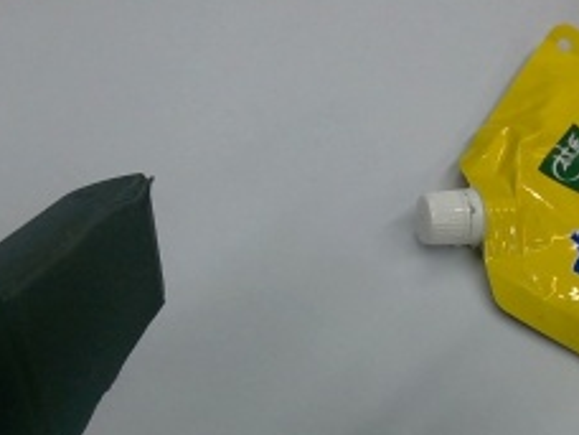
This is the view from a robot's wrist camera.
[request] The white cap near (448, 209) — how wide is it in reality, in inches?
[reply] I'd estimate 1 inch.
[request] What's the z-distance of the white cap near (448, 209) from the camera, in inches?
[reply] It's 8 inches away.
